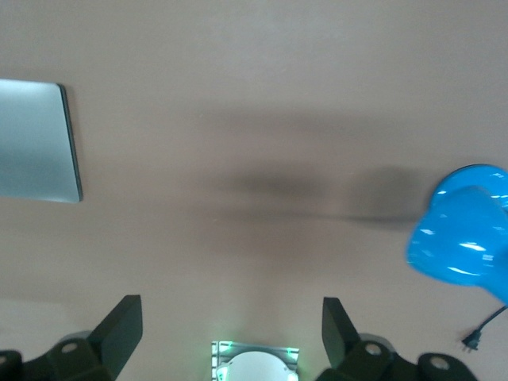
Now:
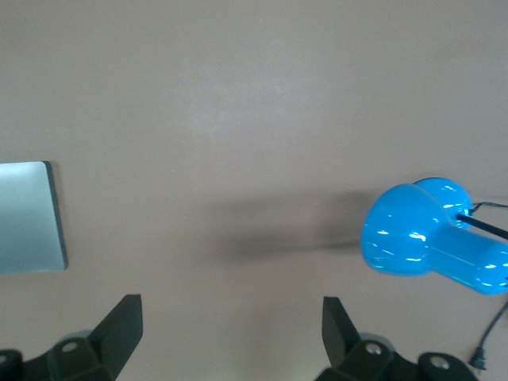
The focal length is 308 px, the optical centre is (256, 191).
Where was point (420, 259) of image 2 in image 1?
[474, 274]
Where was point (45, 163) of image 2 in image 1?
[59, 86]
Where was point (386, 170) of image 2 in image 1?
[437, 148]
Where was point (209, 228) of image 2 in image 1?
[233, 182]
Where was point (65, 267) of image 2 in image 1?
[80, 200]
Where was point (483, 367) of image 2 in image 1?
[476, 348]
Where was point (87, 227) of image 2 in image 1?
[104, 162]
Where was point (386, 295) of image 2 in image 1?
[401, 272]
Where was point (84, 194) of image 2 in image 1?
[101, 127]
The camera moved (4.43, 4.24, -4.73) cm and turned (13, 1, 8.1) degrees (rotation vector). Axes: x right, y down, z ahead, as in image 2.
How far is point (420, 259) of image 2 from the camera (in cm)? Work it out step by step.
Same point in image 1: (474, 274)
Lens distortion: small
Corrected for the turn = (474, 274) rotated by (-13, -1, -8.1) degrees = (498, 318)
Parallax in x = 498 − 420 = 78 px
Pixels from centre = 498 − 256 = 242 px
Depth = (focal length × move right − pixels from centre × move ahead) / parallax = (308 × 4.43 − 242 × (-4.73)) / 78 = (1364.44 − (-1144.66)) / 78 = 2509.1 / 78 = 32.2 cm
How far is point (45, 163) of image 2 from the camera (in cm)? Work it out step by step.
Same point in image 1: (59, 86)
Lens distortion: small
Corrected for the turn = (59, 86) rotated by (-13, -1, -8.1) degrees = (52, 186)
Parallax in y = 186 − 163 = 23 px
Pixels from centre = 186 − 191 = -5 px
Depth = (focal length × move down − pixels from centre × move ahead) / parallax = (308 × 4.24 − (-5) × (-4.73)) / 23 = (1305.92 − 23.65) / 23 = 1282.27 / 23 = 55.8 cm
